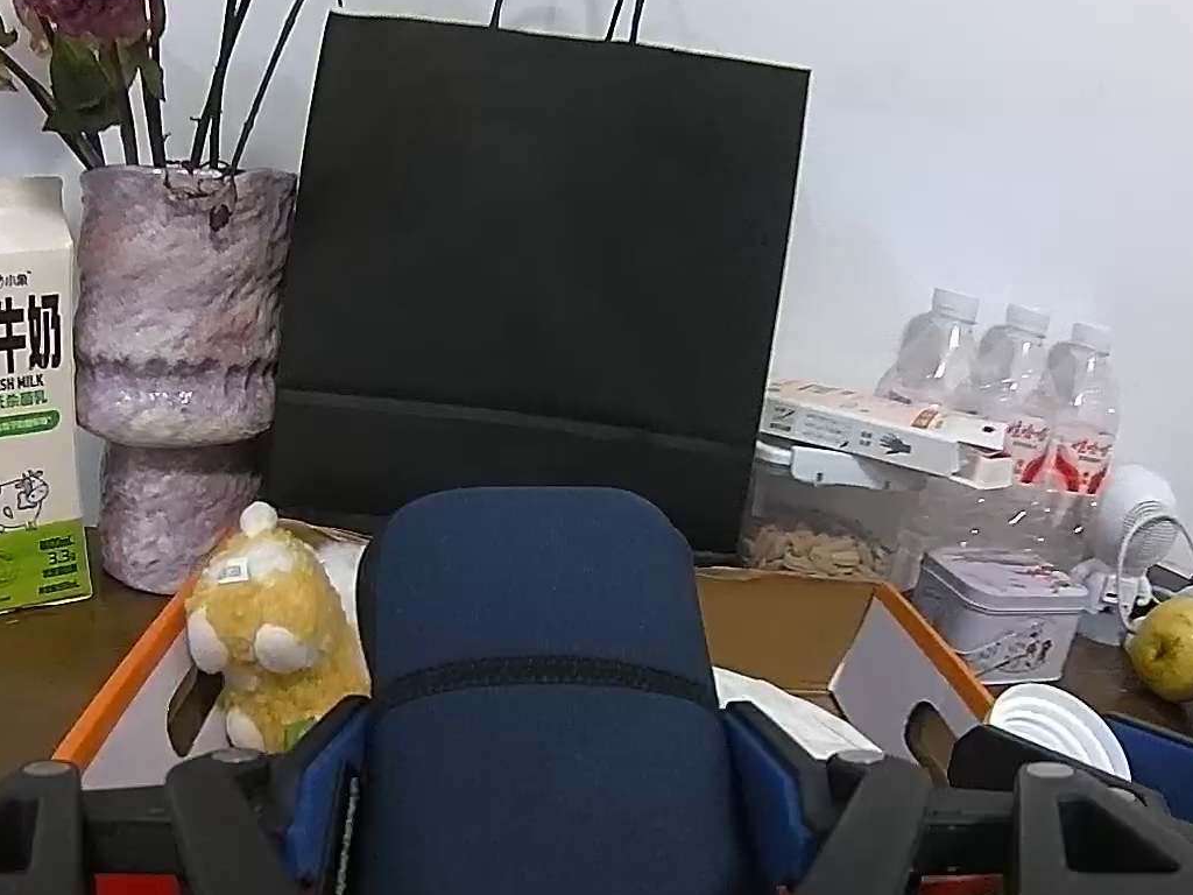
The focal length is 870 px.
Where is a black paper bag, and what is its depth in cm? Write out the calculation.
Location: (539, 242)
Edge pixels: (288, 259), (774, 319)
Size in pixels = sqrt((774 - 288)^2 + (319 - 259)^2) = 490 px
True size ≈ 24.7 cm
Distance from the camera = focal length * true size / size in pixels = 870 * 24.7 / 490 = 43.9 cm
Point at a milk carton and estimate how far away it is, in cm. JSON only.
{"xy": [8, 269], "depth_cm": 36.1}
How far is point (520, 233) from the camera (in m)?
0.42
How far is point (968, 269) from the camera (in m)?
0.54
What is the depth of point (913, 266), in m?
0.54
